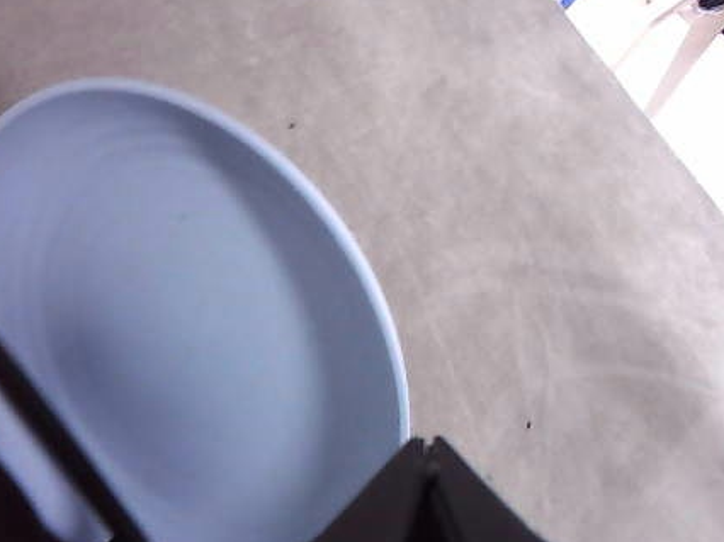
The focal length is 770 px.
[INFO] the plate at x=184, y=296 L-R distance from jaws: left by 3.5in
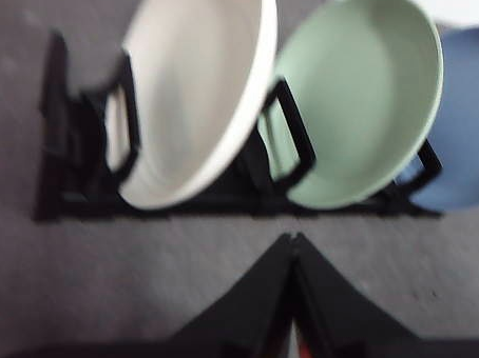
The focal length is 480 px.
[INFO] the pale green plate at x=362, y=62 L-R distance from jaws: right by 2.4in
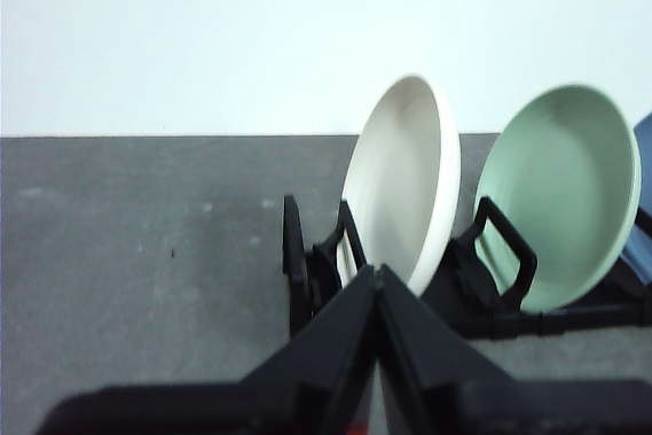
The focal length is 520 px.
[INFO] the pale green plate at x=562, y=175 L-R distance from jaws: right by 6.6in
